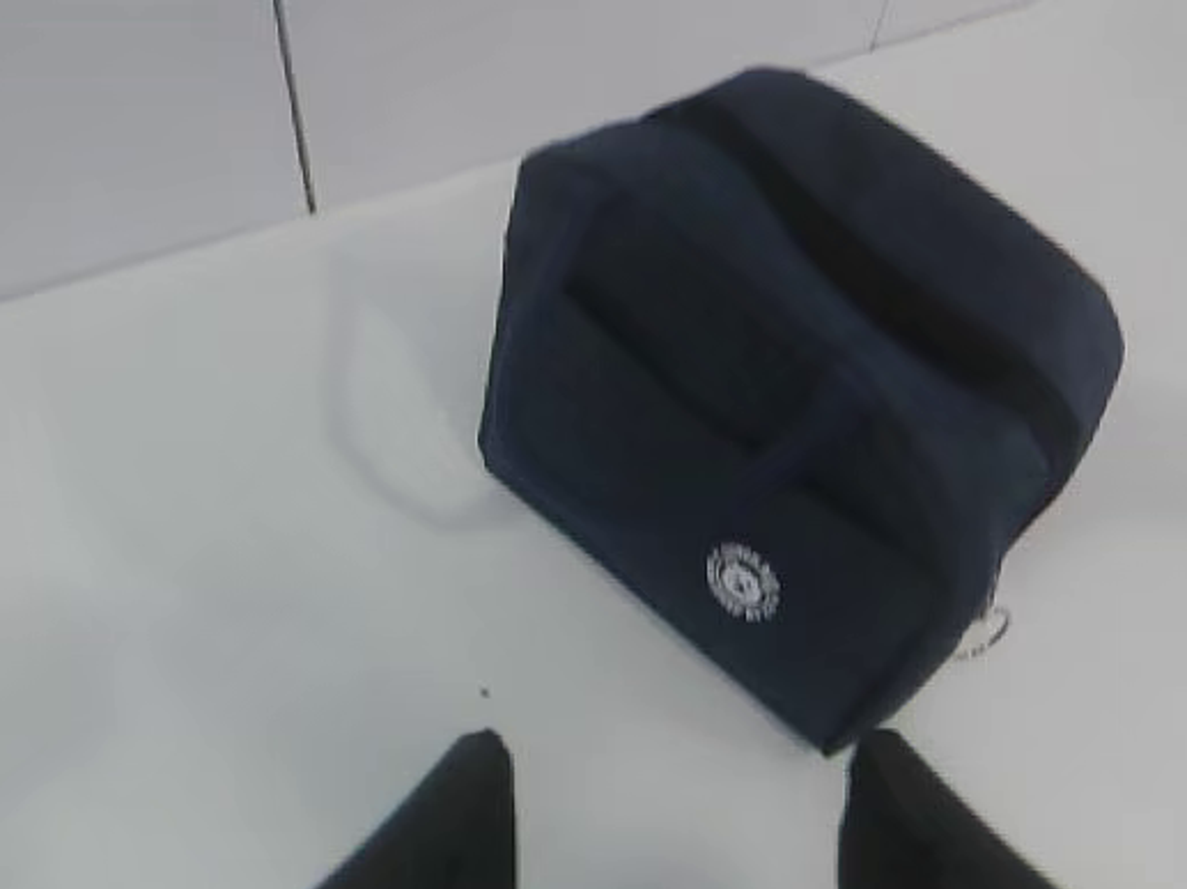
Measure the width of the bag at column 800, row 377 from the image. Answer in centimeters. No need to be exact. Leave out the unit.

20

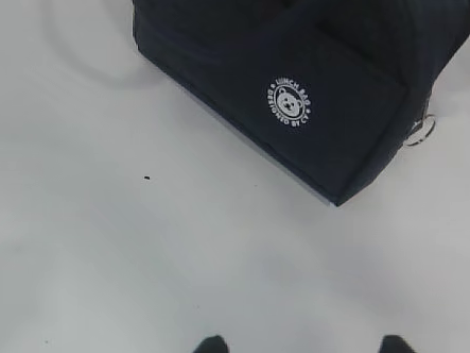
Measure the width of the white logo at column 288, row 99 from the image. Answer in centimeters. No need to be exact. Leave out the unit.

3

